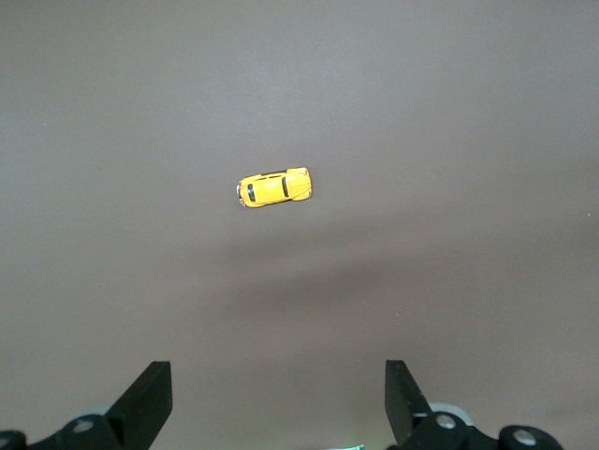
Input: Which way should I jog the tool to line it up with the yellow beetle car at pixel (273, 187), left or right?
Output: In this image, the yellow beetle car at pixel (273, 187) sits on the gripper's left.
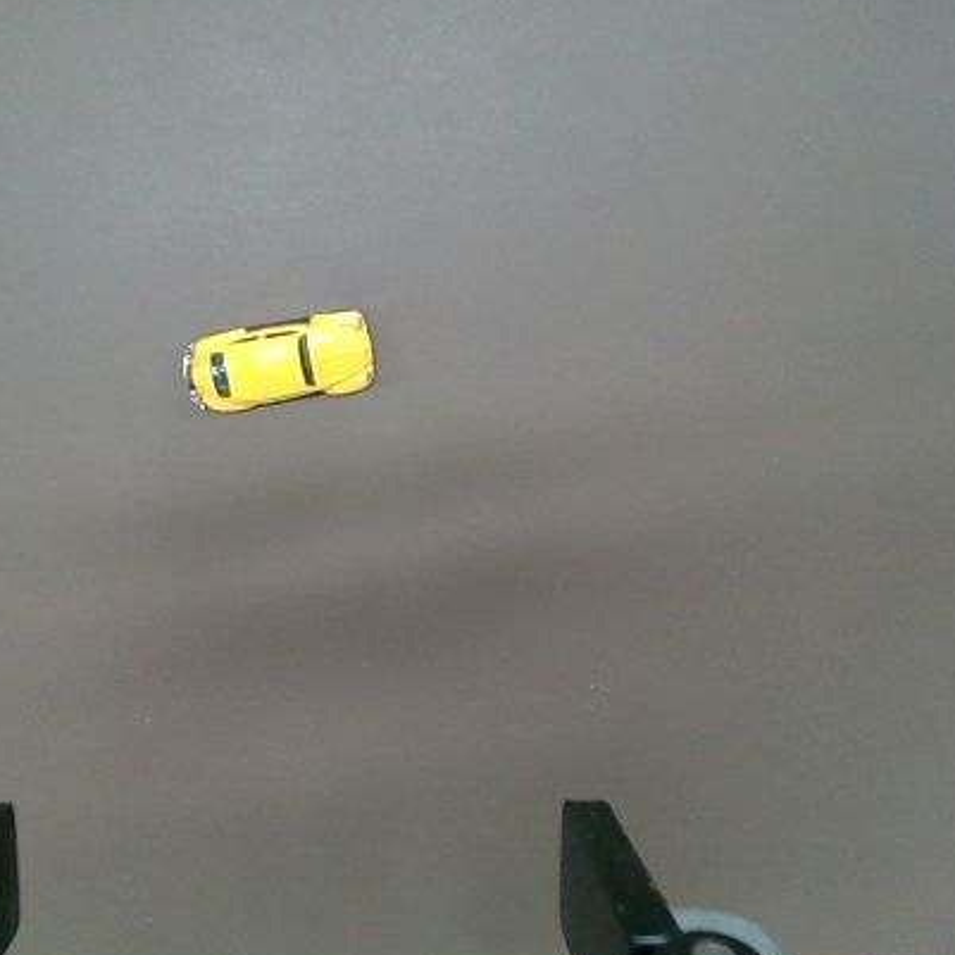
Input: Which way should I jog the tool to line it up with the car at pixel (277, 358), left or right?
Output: In this image, the car at pixel (277, 358) sits on the gripper's left.
